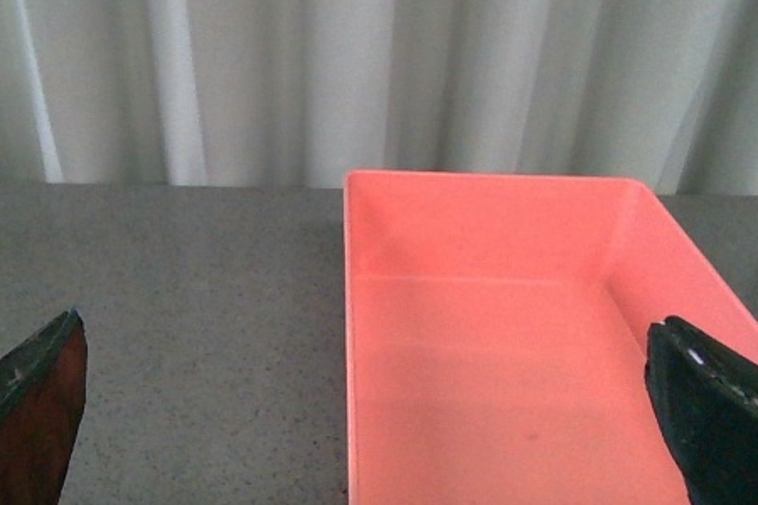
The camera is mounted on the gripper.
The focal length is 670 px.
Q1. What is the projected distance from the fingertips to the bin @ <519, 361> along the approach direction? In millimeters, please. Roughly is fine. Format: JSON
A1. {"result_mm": 286}

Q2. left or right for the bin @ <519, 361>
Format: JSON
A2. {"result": "right"}

